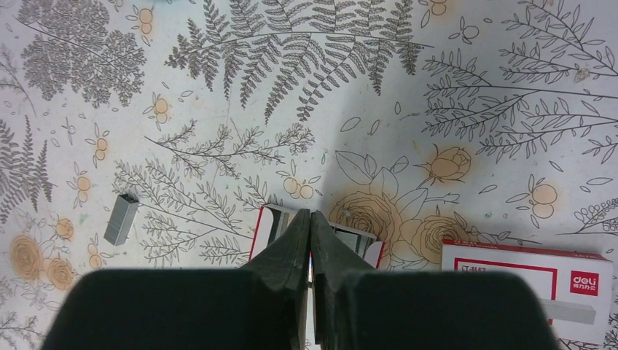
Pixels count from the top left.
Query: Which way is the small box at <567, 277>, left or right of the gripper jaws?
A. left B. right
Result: B. right
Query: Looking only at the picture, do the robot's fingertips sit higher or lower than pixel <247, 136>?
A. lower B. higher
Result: A. lower
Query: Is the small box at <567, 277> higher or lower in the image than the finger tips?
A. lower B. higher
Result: A. lower
